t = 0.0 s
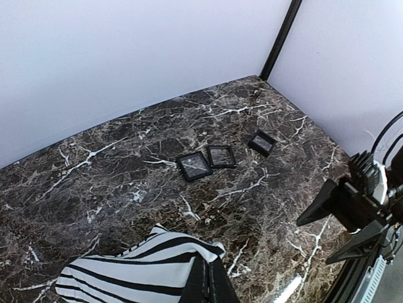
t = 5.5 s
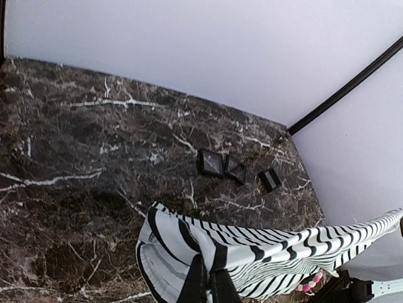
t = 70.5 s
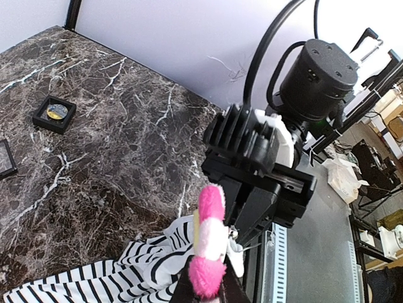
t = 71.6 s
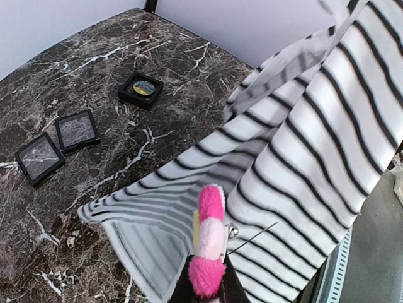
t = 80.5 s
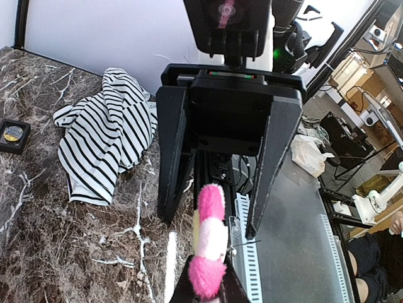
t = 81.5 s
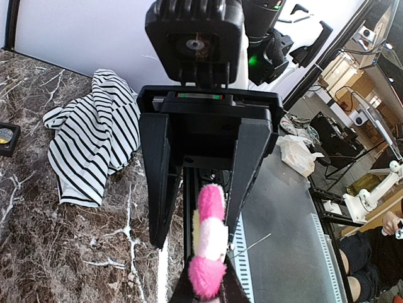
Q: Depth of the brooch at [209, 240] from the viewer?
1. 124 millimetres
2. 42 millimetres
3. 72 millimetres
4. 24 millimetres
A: 3
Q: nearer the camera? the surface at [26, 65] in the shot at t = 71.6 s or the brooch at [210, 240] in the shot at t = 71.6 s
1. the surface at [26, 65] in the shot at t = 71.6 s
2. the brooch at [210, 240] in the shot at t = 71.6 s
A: 2
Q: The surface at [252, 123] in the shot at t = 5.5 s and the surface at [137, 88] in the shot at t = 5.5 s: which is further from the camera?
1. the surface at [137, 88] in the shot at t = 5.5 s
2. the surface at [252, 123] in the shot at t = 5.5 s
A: 2
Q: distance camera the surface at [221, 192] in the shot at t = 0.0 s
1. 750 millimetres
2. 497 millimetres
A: 2
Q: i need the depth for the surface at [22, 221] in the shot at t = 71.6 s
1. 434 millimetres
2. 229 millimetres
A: 2
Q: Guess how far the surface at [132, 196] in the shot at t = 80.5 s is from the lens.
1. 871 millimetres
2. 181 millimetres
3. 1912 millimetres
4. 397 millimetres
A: 4
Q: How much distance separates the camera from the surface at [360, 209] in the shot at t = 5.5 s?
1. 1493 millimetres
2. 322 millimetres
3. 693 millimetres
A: 3
